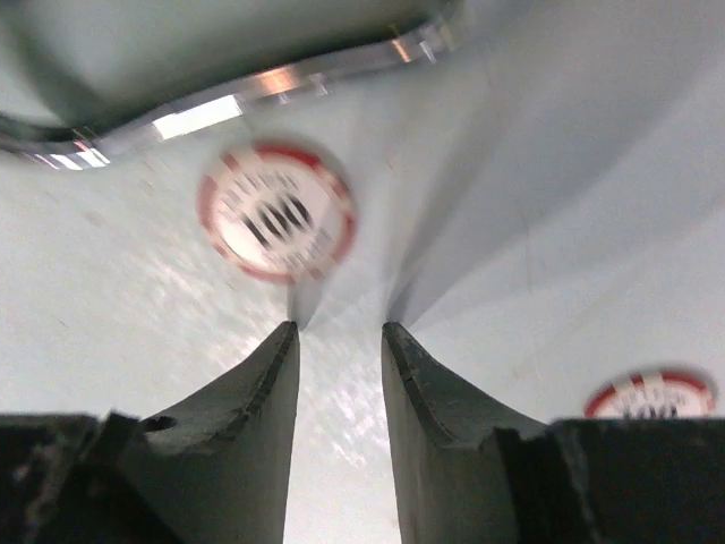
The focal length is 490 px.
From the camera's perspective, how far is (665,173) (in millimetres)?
118

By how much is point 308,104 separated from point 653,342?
0.124 metres

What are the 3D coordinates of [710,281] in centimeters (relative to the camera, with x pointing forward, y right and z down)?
(13.7, 9.5, 0.3)

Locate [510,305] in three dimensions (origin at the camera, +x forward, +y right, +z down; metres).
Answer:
(0.144, 0.043, 0.010)

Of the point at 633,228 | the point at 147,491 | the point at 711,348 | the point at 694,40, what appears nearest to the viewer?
the point at 147,491

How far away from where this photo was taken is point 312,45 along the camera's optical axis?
0.100 meters

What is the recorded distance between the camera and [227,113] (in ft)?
0.336

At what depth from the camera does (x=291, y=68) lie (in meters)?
0.098

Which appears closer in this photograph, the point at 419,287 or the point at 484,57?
the point at 484,57

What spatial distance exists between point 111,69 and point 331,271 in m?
0.073

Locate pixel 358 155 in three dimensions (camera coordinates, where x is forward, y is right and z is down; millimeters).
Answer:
(117, -1, -28)

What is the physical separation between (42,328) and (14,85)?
83 mm

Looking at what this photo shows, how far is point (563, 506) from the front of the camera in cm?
3.9

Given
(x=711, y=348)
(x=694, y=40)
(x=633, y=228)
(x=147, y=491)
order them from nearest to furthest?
(x=147, y=491) < (x=694, y=40) < (x=633, y=228) < (x=711, y=348)

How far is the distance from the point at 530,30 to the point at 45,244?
0.448ft

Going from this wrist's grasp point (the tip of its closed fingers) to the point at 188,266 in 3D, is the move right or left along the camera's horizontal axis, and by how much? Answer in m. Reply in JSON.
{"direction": "left", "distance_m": 0.043}

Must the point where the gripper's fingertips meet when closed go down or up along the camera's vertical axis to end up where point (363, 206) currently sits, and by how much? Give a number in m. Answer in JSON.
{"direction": "up", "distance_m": 0.035}

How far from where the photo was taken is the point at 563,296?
0.141 metres

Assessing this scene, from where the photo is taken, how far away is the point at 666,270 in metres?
0.135

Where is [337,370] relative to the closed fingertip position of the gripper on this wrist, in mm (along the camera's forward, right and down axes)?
(14, -1, 15)

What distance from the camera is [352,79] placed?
106 mm

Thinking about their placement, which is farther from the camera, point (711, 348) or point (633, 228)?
point (711, 348)

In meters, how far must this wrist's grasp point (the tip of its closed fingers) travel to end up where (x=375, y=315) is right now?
0.012

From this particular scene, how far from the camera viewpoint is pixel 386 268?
13.7 centimetres

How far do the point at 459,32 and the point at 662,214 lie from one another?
0.069 metres

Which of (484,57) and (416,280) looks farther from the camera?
(416,280)

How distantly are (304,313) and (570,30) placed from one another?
9.9 cm
